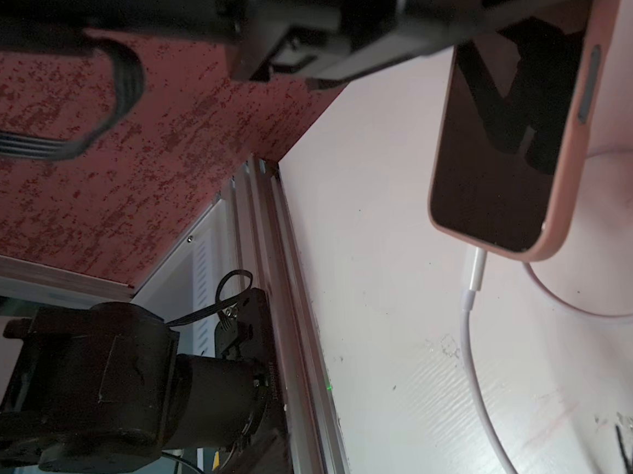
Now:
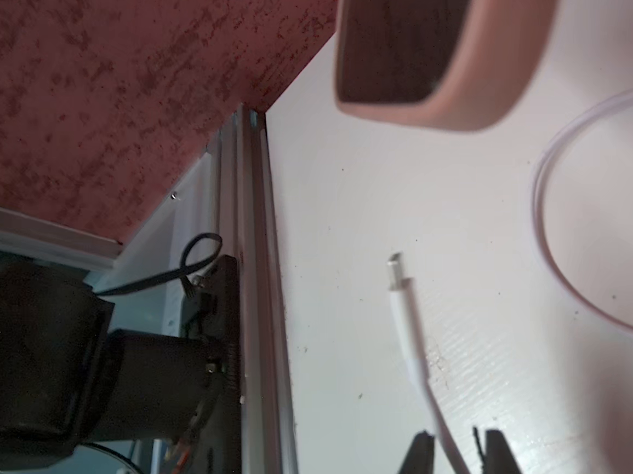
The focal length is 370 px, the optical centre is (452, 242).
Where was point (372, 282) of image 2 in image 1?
[395, 296]
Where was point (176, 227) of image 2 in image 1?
[196, 268]
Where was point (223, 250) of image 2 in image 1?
[254, 284]
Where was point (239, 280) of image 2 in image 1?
[270, 309]
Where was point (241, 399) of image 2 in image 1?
[285, 407]
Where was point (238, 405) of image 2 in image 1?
[282, 412]
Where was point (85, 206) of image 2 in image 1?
[103, 253]
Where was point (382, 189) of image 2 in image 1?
[396, 225]
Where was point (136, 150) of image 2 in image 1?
[155, 200]
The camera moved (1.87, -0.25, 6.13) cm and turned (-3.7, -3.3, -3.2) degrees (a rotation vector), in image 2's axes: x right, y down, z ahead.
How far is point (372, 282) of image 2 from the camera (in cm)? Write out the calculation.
In image 1: (395, 296)
Lens distortion: small
Without the rotation = (395, 296) rotated by (3.7, 3.3, 3.2) degrees = (415, 269)
Parallax in x = 415 − 372 = 43 px
Pixels from centre = 415 − 452 = -37 px
Depth = (focal length × move right − pixels from centre × move ahead) ÷ parallax = (370 × 1.87 − (-37) × 6.13) ÷ 43 = (691.9 − (-226.81)) ÷ 43 = 918.71 ÷ 43 = 21.4 cm
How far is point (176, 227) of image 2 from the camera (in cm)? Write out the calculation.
In image 1: (196, 268)
Lens distortion: small
Without the rotation = (196, 268) rotated by (3.7, 3.3, 3.2) degrees = (226, 230)
Parallax in x = 226 − 176 = 50 px
Pixels from centre = 226 − 452 = -226 px
Depth = (focal length × move right − pixels from centre × move ahead) ÷ parallax = (370 × 1.87 − (-226) × 6.13) ÷ 50 = (691.9 − (-1385.38)) ÷ 50 = 2077.28 ÷ 50 = 41.5 cm
